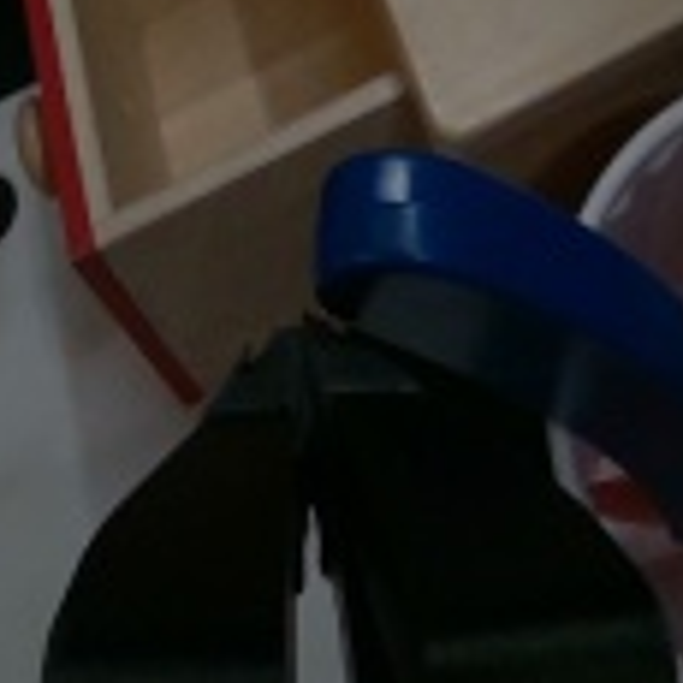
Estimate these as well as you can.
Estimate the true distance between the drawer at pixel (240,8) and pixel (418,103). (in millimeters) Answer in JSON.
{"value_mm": 153}
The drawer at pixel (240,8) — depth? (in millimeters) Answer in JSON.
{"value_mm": 349}
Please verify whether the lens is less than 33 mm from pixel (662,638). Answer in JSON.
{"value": false}
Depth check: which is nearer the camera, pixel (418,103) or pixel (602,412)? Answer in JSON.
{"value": "pixel (602,412)"}
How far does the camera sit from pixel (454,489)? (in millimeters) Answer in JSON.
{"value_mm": 95}
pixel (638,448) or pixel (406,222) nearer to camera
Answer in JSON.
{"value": "pixel (406,222)"}
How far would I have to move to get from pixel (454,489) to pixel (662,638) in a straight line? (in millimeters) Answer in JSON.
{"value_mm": 24}
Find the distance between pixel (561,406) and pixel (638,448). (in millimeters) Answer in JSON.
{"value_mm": 25}
